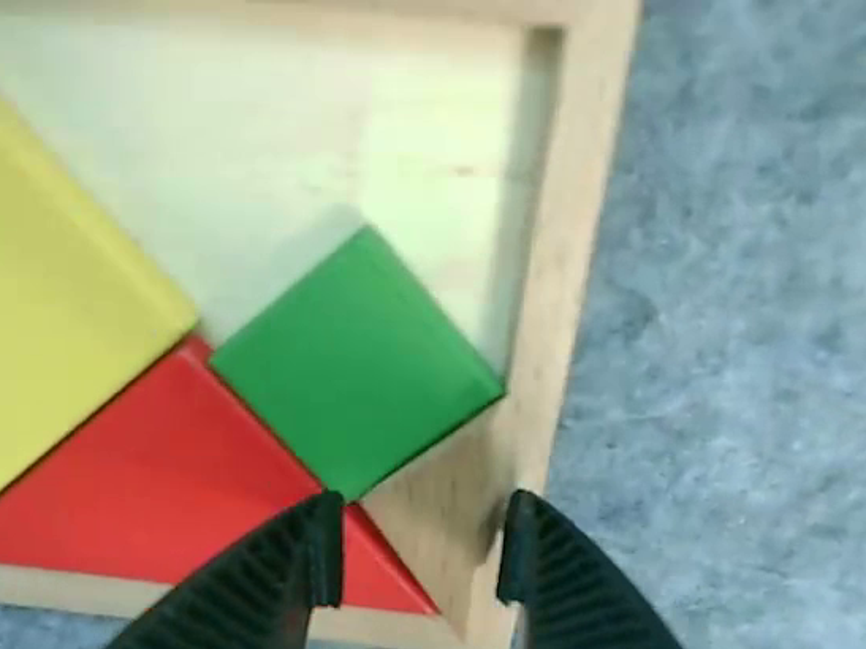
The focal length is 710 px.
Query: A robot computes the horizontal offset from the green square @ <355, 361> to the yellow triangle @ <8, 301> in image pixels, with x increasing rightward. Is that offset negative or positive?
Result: negative
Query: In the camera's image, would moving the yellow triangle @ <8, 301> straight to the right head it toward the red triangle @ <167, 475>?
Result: yes
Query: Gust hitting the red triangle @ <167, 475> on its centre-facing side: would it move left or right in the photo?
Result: left
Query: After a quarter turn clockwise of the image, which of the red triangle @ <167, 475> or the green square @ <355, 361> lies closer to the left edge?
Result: the red triangle
